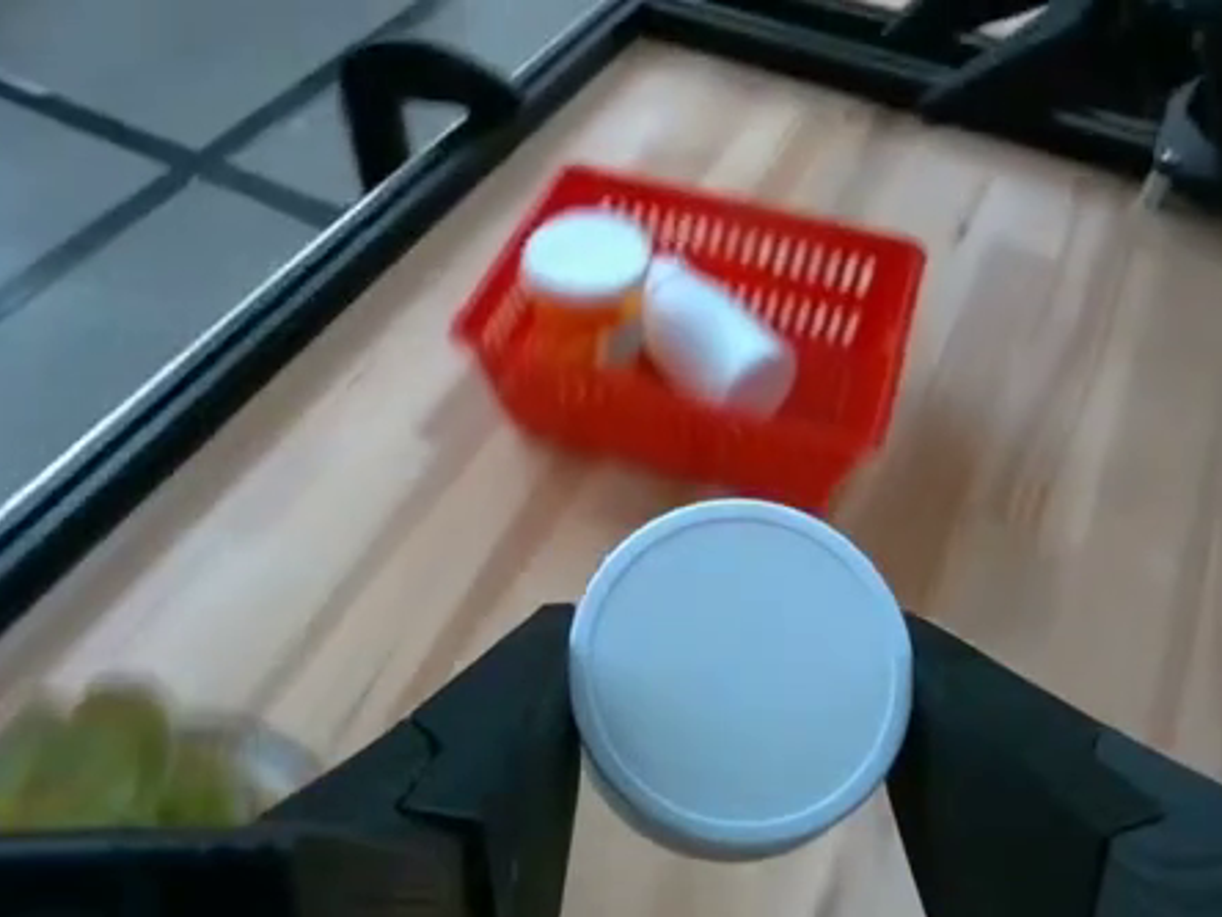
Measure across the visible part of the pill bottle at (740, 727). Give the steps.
True size ≈ 3.8 cm
Edges: (740, 499), (740, 860)
Size in the image = 860 − 499 = 361 px
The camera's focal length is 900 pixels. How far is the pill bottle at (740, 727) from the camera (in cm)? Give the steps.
Depth = focal length × true size ÷ size in the image = 900 × 3.8 ÷ 361 = 9.5 cm
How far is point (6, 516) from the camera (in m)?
0.305
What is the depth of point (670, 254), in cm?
37.4
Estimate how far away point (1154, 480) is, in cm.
35.3
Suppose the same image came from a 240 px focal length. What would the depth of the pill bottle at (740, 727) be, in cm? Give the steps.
Depth = focal length × true size ÷ size in the image = 240 × 3.8 ÷ 361 = 2.5 cm
